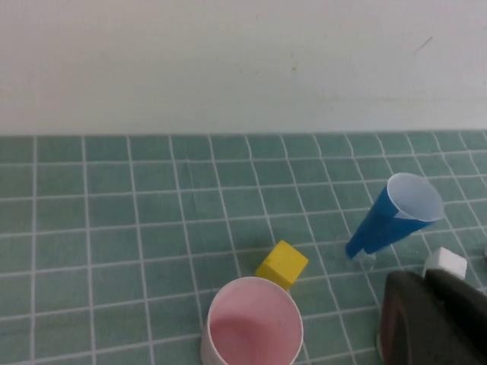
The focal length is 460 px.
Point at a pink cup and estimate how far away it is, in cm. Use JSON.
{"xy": [254, 323], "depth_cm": 43.0}
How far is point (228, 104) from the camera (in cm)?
55.7
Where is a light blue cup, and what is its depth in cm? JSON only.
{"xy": [408, 204], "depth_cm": 44.2}
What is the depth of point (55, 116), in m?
0.508
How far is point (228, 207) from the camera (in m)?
0.535
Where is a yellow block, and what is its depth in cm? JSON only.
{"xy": [281, 268], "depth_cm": 46.3}
